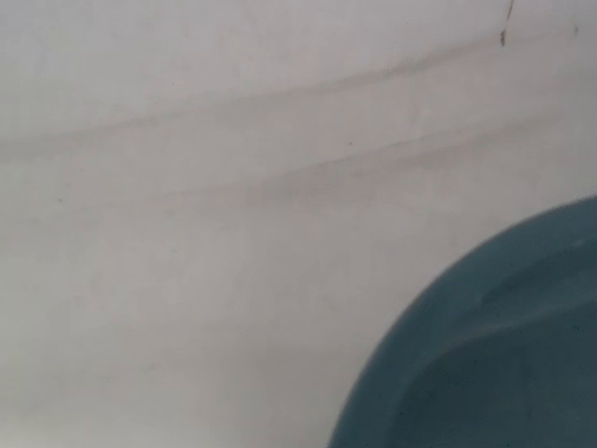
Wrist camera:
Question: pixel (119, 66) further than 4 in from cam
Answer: yes

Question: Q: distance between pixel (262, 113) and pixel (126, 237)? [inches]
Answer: 1.7

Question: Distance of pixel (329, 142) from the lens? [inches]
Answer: 5.4

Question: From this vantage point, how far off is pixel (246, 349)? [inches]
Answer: 5.1

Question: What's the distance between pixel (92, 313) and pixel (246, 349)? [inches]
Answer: 1.5

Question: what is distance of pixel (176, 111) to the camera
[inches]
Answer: 5.4

